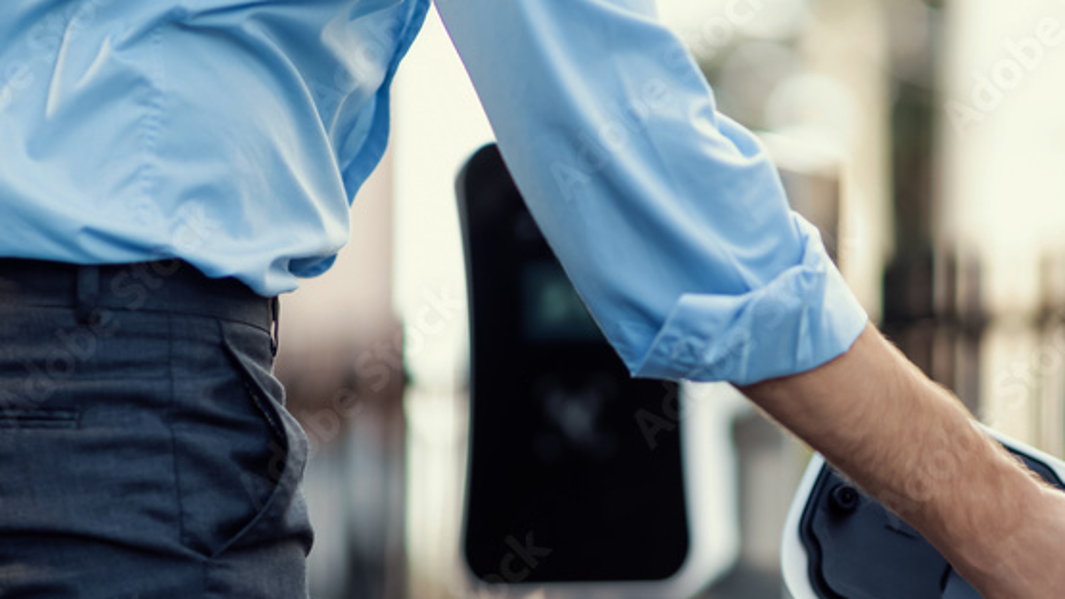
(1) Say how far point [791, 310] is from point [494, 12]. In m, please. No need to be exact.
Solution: Approx. 0.2 meters.
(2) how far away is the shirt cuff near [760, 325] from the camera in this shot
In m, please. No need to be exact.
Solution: Approx. 1.5 meters.
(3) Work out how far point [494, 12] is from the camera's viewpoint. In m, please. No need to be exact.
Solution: Approx. 1.5 meters.
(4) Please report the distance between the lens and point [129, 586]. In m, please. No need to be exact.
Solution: Approx. 1.5 meters.
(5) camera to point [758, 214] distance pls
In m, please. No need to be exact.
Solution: Approx. 1.5 meters.
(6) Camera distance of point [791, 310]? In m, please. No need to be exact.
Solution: Approx. 1.5 meters.
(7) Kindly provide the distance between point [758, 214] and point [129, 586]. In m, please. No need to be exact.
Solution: Approx. 0.4 meters.
